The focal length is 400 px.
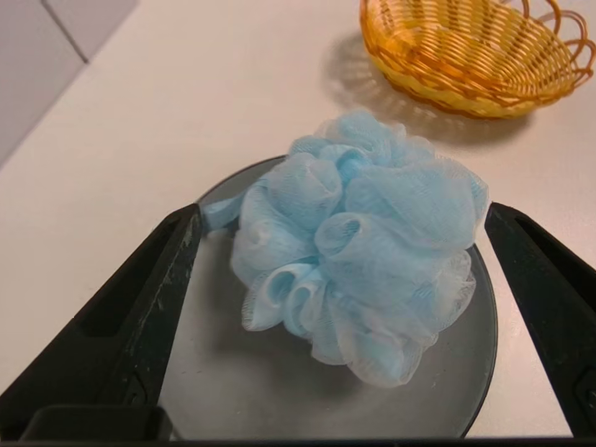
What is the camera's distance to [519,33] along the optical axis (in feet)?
1.207

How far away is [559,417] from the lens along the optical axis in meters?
0.248

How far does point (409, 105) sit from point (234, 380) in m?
0.264

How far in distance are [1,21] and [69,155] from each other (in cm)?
11.0

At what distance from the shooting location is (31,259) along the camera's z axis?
0.308 m

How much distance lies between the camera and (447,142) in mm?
332

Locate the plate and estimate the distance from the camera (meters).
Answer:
(237, 392), 0.257 meters

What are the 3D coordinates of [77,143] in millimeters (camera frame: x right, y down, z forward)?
(-190, -69, 348)

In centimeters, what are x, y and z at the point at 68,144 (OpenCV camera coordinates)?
(-19.8, -6.8, 34.8)

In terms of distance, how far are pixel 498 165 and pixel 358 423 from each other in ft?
0.741

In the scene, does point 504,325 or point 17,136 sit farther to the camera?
point 17,136

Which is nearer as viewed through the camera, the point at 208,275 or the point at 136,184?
the point at 208,275

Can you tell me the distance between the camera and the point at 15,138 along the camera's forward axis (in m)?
0.344

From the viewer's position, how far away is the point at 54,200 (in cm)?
32.8

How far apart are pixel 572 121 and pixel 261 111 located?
26.8 centimetres

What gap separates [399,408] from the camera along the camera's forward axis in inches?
9.58

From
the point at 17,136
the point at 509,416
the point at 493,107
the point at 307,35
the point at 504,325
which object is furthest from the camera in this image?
the point at 307,35

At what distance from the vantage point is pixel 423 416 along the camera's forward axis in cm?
23.8
